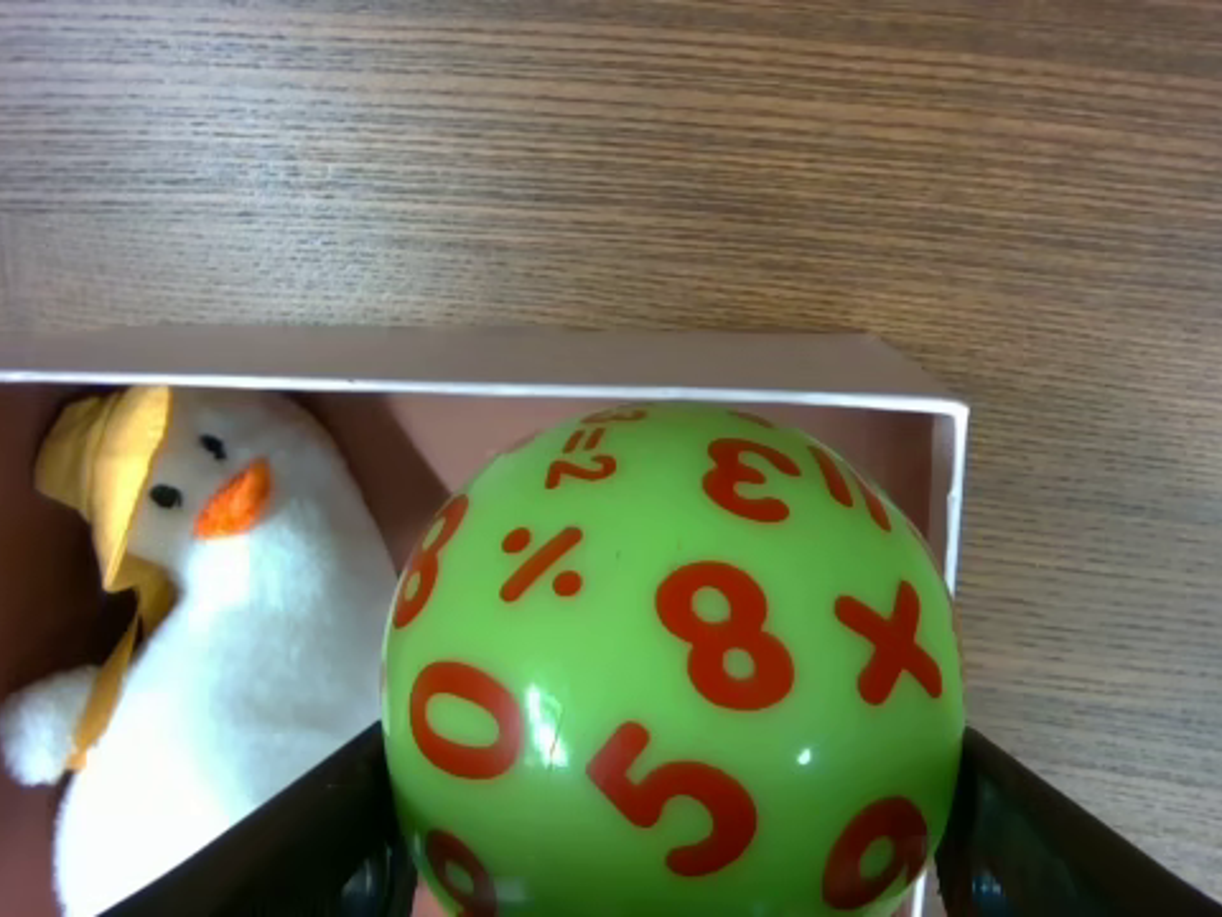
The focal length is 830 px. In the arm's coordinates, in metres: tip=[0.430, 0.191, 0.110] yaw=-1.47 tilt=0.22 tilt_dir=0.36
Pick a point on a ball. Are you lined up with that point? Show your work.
Ball: at (673, 689)
Going straight down, the gripper lands at: (720, 489)
Offset right in the picture ≈ 0.001 m
Offset up in the picture ≈ 0.020 m (as if seen from straight overhead; perspective puts the point's pixel below the landing spot)
Picture right, in the arm's axes = (cos(yaw), sin(yaw)) = (cos(-1.47), sin(-1.47)) = (0.101, -0.995)
Picture up, in the arm's axes = (-sin(yaw), cos(yaw)) = (0.995, 0.101)
Move = offset right × picture right + offset up × picture up = 0.001 × (0.101, -0.995) + 0.020 × (0.995, 0.101) = (0.020, 0.001) m
New position = tip + move = (0.430, 0.191) + (0.020, 0.001) = (0.450, 0.192) m
Length of the move = √(0.020² + 0.001²) = 0.02002 m
Lined up (within 0.02 m)? 0.02002 ≥ 0.02, so no
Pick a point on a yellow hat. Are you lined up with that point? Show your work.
Yellow hat: at (100, 447)
Going straight down, the gripper lands at: (720, 489)
Offset right in the picture ≈ -0.128 m
Offset up in the picture ≈ 0.019 m
Picture right, in the arm's axes = (cos(yaw), sin(yaw)) = (cos(-1.47), sin(-1.47)) = (0.101, -0.995)
Picture up, in the arm's axes = (-sin(yaw), cos(yaw)) = (0.995, 0.101)
Move = offset right × picture right + offset up × picture up = -0.128 × (0.101, -0.995) + 0.019 × (0.995, 0.101) = (0.006, 0.129) m
New position = tip + move = (0.430, 0.191) + (0.006, 0.129) = (0.436, 0.320) m
Length of the move = √(0.006² + 0.129²) = 0.129 m
Lined up (within 0.02 m)? 0.129 ≥ 0.02, so no
